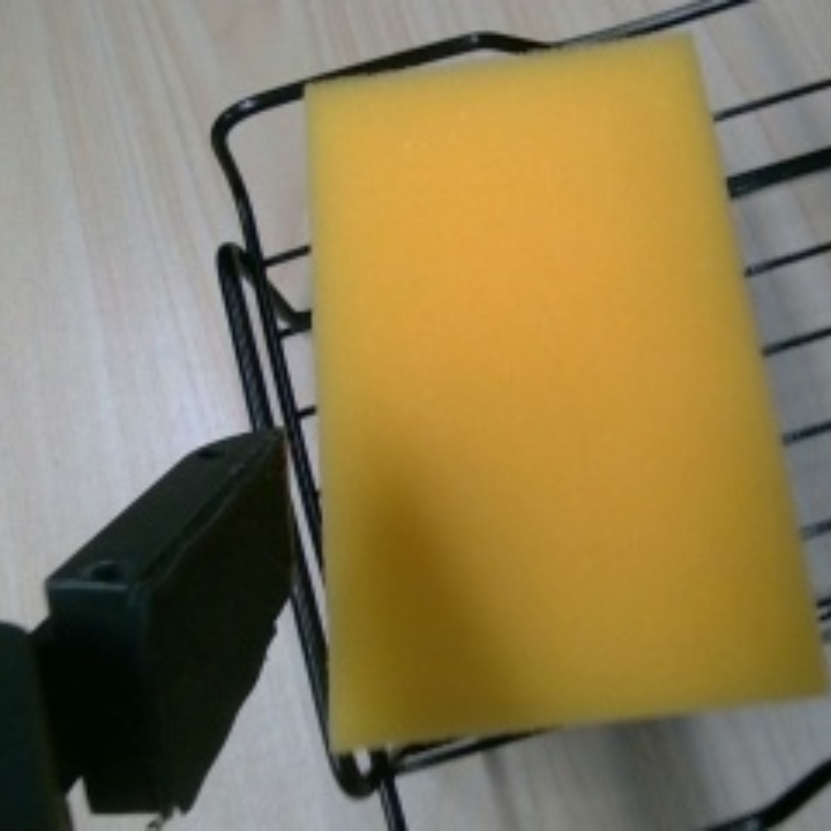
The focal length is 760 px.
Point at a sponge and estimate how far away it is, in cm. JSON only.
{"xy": [548, 365], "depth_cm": 11.6}
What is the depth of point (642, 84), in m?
0.128
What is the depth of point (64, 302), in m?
0.203
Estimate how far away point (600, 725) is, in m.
0.166
